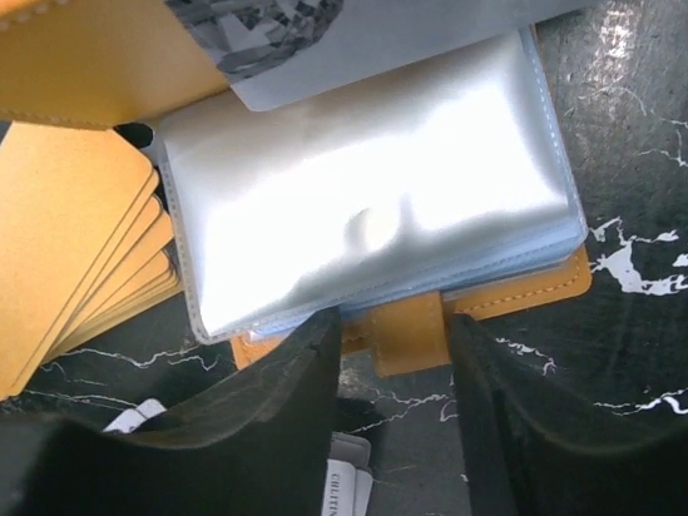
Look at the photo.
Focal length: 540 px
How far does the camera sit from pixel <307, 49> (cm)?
8.9cm

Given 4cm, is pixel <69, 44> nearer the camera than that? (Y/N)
N

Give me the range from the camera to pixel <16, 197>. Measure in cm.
15.0cm

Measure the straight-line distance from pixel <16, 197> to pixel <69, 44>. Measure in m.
0.083m

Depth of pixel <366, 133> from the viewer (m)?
0.125m

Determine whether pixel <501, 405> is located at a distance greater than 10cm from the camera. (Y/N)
N

